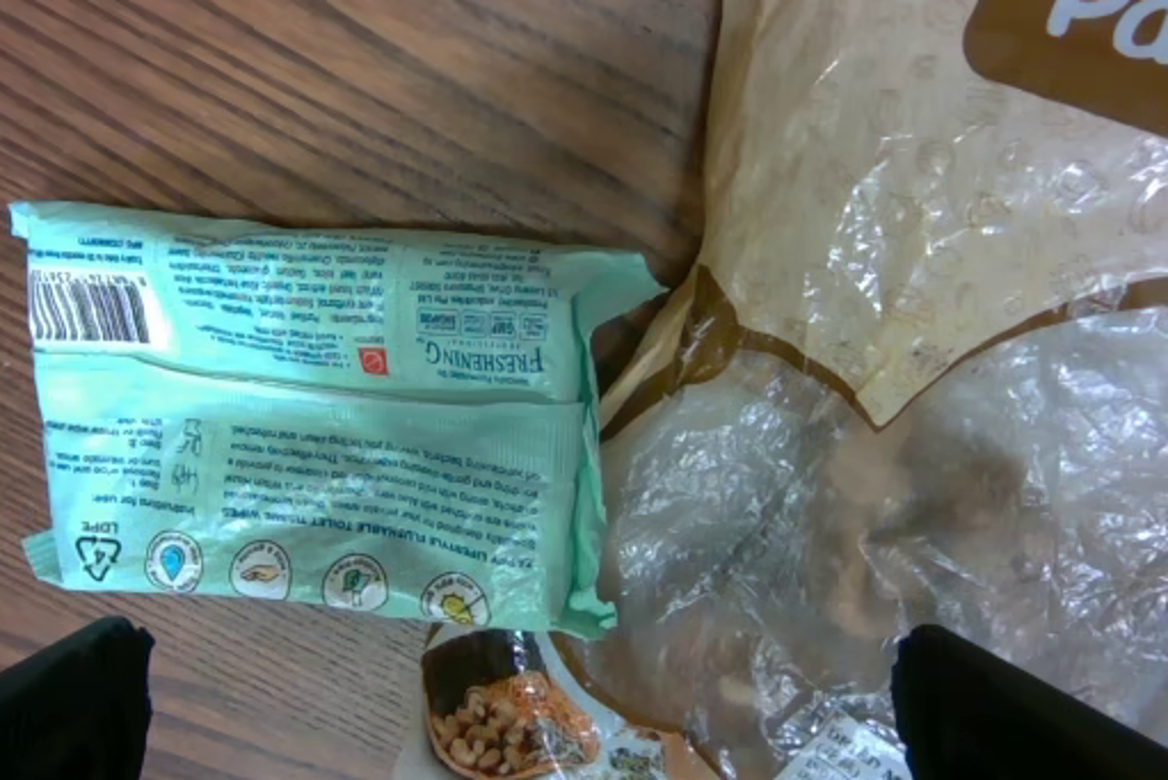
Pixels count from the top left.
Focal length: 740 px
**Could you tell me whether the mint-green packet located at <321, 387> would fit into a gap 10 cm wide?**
yes

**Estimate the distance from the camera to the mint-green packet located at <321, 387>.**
13.3 cm

